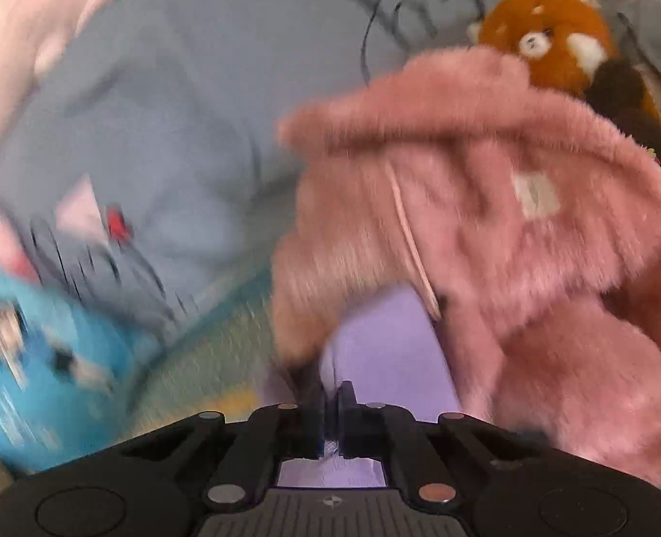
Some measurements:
how much further back is the spot at pixel (256,331) compared to the spot at pixel (167,440)
A rough figure will do. About 34 cm.
how far the spot at pixel (167,440) from the spot at pixel (319,190)
A rough figure will do. About 22 cm.
How far away from the viewer does the spot at pixel (319,190) sit? A rough figure will do. About 27 cm.
Could you check if the spot at pixel (612,324) is closer to the camera than 8.6 cm? Nope.
Give an estimate of the distance between the spot at pixel (335,291) and the spot at pixel (612,324). A rough figure will do. About 18 cm.
nearer the camera? the spot at pixel (190,190) or the spot at pixel (335,291) The spot at pixel (335,291).
Range to the spot at pixel (104,170)? A rough figure will do. About 45 cm.
